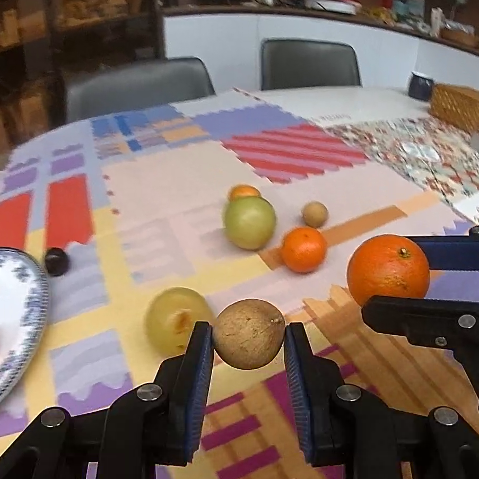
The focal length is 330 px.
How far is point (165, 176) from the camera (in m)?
0.415
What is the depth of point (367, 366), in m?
0.212
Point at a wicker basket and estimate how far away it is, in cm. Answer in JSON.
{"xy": [465, 107], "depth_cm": 63.5}
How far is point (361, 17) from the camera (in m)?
1.318
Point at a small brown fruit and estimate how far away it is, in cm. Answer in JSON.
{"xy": [250, 328], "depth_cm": 11.1}
